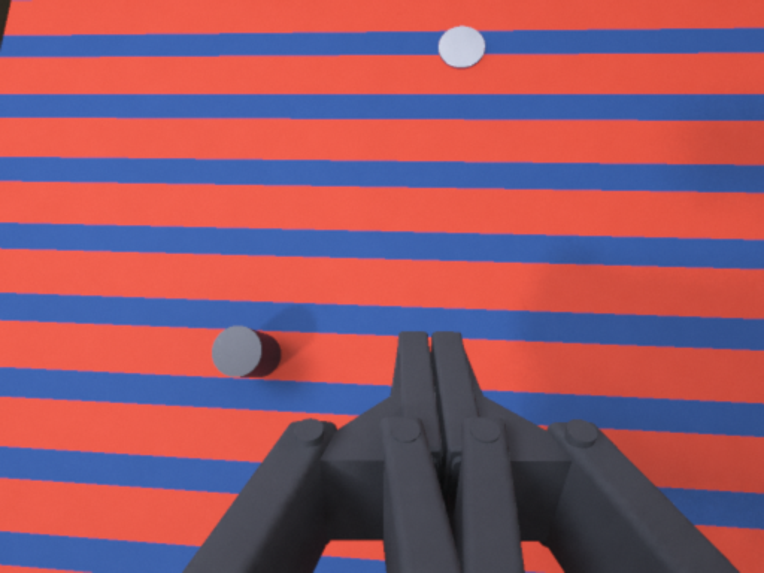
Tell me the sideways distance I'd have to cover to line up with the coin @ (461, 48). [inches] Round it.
Right: 1 in.
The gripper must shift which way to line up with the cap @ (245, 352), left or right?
Left.
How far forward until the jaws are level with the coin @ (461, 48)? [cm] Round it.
About 17 cm.
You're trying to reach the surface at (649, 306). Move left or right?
Right.
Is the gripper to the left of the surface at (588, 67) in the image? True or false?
True.
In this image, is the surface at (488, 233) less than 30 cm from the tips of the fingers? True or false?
True.
